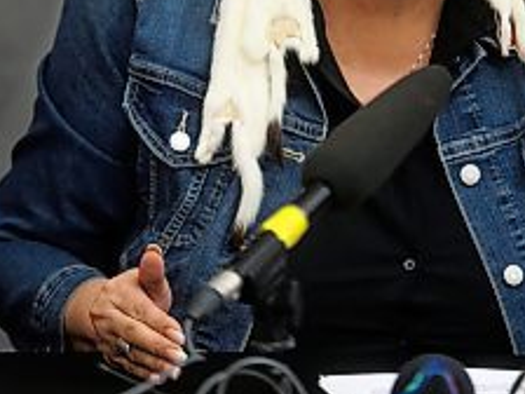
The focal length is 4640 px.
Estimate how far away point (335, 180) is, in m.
3.004
